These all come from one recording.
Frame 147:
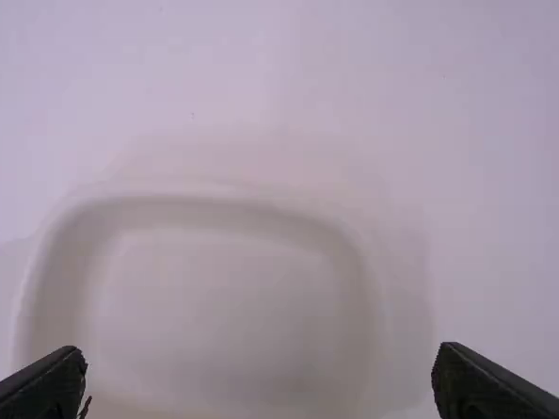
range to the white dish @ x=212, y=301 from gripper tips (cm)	13.4
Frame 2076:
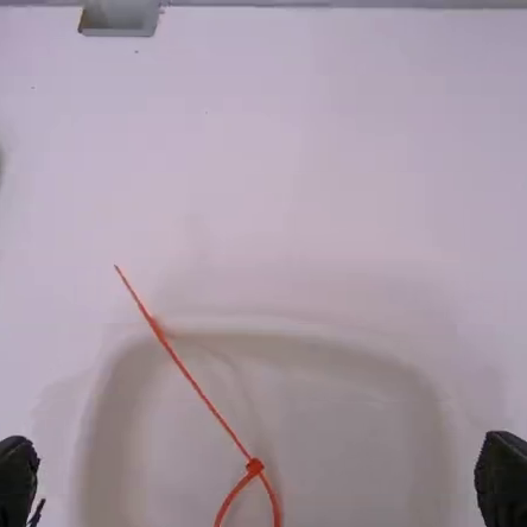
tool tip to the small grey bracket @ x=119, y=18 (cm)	39.5
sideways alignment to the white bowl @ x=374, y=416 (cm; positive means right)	6.4
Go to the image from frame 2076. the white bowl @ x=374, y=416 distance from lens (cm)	25.8
